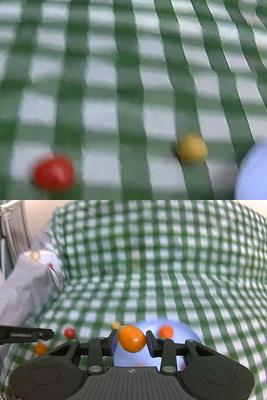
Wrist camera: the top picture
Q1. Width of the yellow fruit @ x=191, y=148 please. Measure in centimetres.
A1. 3.0 cm

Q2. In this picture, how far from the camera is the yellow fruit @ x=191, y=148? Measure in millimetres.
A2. 317 mm

